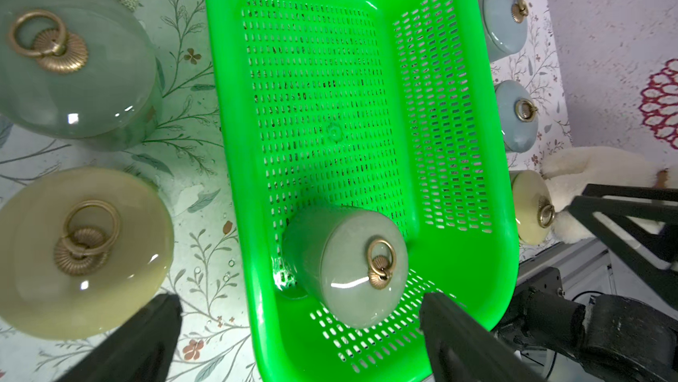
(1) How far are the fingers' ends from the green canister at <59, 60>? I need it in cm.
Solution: Looks like 16 cm.
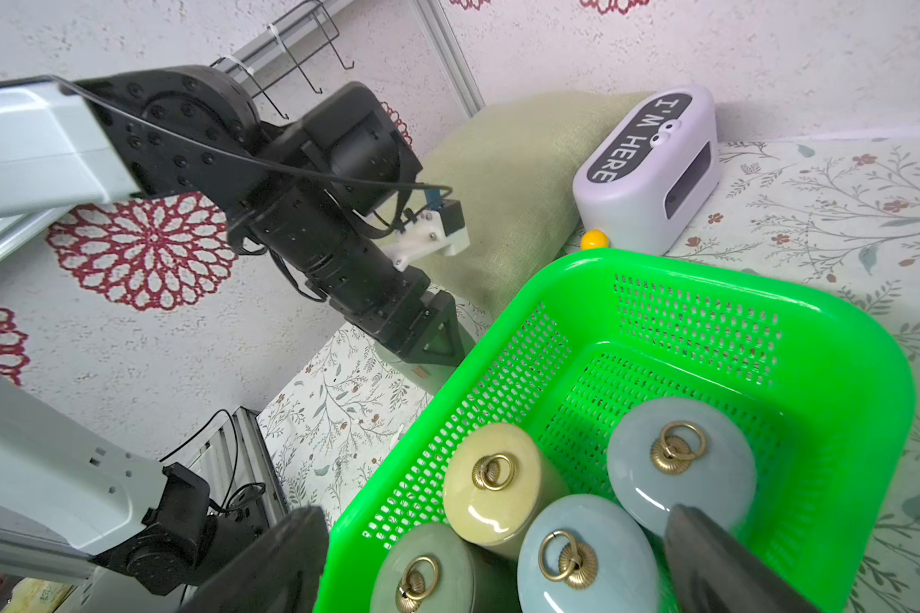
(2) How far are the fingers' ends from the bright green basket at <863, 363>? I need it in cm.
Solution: Looks like 24 cm.
